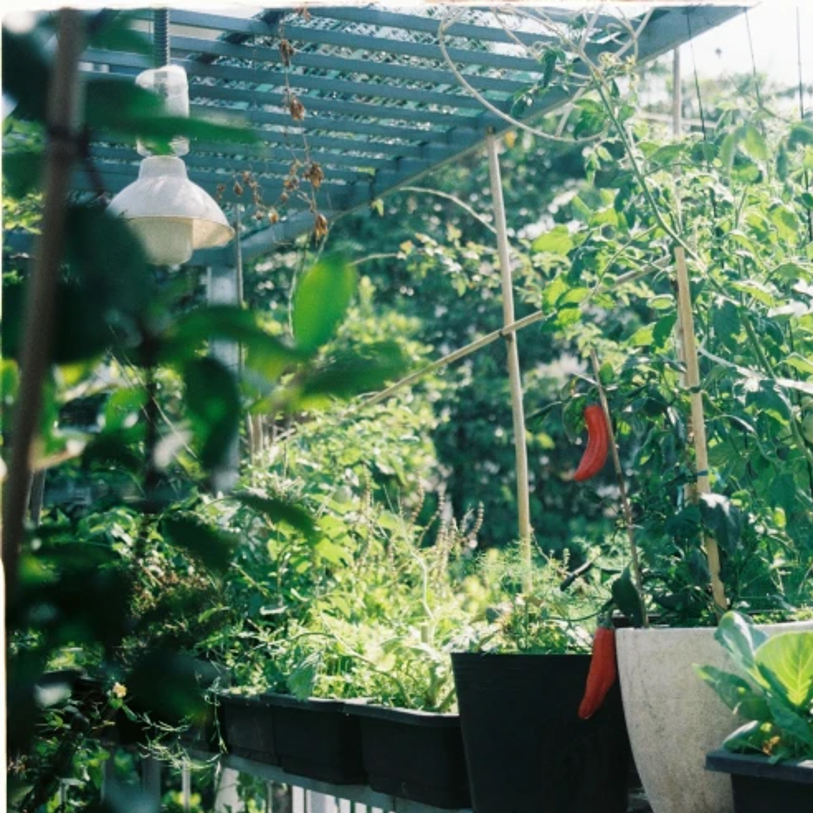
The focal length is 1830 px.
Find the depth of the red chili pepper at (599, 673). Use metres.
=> 2.45
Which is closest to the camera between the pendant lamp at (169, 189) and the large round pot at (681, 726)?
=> large round pot
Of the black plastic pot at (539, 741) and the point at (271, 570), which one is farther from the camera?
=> point at (271, 570)
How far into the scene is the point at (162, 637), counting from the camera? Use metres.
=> 1.41
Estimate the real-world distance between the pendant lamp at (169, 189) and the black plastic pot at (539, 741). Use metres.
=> 1.09
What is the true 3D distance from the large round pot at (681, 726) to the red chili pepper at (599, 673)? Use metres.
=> 0.17
